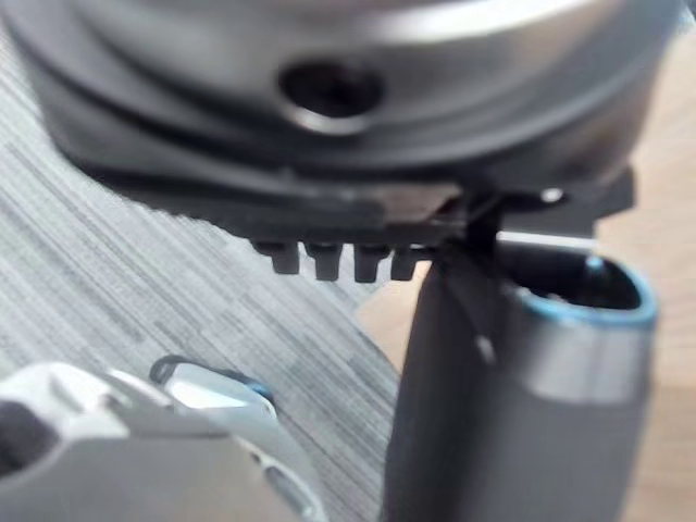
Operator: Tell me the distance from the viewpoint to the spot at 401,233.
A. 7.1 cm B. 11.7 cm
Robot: A
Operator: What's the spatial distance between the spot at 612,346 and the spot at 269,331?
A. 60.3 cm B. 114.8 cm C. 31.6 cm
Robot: A
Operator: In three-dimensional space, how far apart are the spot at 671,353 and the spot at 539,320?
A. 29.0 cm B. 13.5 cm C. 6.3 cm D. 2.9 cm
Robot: A
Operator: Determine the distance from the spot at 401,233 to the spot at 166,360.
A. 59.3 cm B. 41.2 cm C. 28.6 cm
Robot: A
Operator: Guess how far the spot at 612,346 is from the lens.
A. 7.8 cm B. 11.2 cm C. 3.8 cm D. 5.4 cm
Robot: C
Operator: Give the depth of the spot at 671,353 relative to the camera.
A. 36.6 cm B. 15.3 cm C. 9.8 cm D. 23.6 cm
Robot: D
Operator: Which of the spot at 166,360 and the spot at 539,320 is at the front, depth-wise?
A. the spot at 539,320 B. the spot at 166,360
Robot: A
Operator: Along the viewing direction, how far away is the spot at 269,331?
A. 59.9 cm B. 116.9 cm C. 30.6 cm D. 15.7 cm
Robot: A
